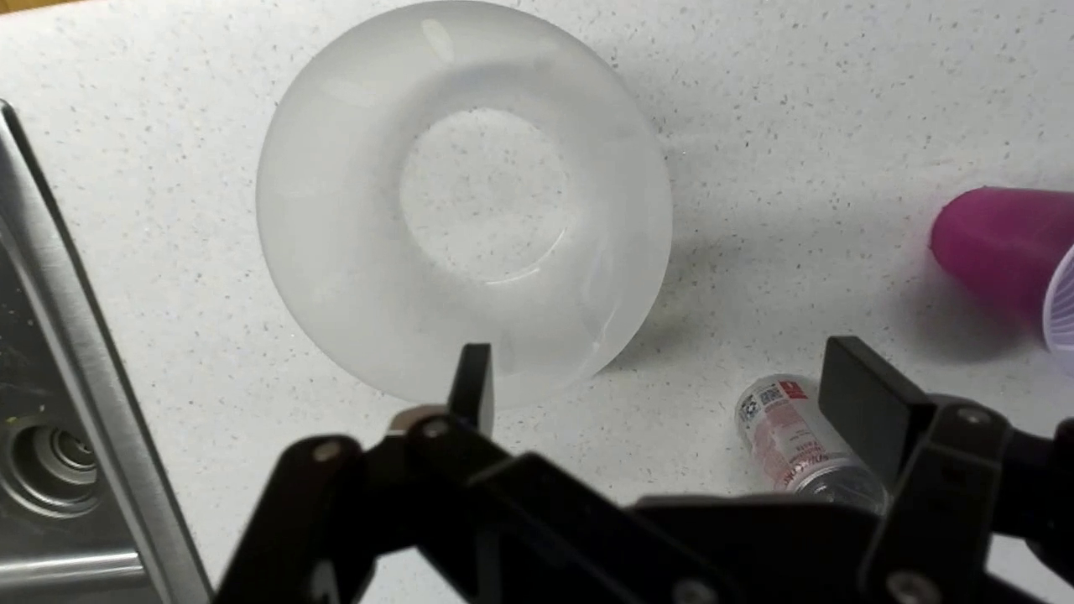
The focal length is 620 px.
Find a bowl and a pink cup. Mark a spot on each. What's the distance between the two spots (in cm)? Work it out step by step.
Bowl: at (336, 210), depth: about 31.5 cm
Pink cup: at (998, 252), depth: about 32.2 cm
Offset in the image plane: about 34.4 cm
Depth offset = 32.2 - 31.5 = 0.7 cm
Total distance = sqrt(offset in the image plane^2 + depth offset^2) = sqrt(34.4^2 + 0.7^2) = 34.4 cm
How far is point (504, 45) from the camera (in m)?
0.30
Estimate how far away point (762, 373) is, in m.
0.41
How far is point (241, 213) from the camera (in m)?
0.38
